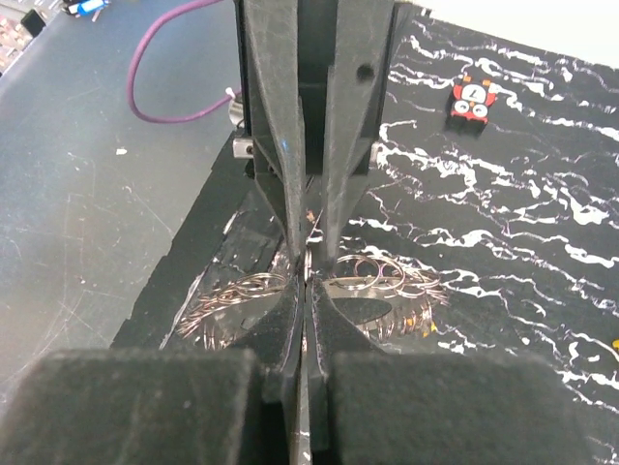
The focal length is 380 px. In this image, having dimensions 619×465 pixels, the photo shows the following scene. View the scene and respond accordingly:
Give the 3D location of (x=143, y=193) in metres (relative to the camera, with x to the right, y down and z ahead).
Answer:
(-0.212, -0.055, 0.482)

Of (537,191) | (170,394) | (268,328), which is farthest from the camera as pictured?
(537,191)

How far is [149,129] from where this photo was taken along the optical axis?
1.696 ft

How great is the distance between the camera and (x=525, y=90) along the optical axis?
20.02 inches

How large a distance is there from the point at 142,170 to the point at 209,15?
281 mm

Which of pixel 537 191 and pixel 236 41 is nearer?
pixel 537 191

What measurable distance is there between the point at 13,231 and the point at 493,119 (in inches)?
24.94

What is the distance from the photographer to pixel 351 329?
91mm

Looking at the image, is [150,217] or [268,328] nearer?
[268,328]

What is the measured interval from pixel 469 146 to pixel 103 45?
56.1 centimetres

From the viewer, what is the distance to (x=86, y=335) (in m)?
0.42

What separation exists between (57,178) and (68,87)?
15.5 centimetres

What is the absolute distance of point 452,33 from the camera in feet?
1.80

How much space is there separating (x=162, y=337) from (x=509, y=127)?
49.7 centimetres

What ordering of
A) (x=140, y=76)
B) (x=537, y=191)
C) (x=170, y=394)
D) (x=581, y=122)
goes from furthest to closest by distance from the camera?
(x=140, y=76) → (x=581, y=122) → (x=537, y=191) → (x=170, y=394)

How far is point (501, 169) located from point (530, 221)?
0.07 meters

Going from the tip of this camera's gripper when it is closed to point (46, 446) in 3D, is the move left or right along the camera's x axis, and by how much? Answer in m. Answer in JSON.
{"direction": "left", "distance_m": 0.019}

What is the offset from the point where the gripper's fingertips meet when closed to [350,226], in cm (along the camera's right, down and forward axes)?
(5.0, -3.2, 30.3)

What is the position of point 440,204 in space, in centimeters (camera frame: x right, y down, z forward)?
(15.7, -3.8, 45.6)

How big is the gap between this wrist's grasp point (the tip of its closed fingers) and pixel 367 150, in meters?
0.06

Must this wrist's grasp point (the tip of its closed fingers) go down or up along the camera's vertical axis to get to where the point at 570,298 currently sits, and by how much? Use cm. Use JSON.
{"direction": "down", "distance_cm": 4.8}

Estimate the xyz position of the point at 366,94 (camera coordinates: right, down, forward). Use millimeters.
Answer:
(23, -57, 152)

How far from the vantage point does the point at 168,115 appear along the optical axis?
523 millimetres

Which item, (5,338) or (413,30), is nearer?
(5,338)

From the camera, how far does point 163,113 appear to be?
0.53m

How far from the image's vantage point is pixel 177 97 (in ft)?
1.75

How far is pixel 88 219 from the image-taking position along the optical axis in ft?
1.55
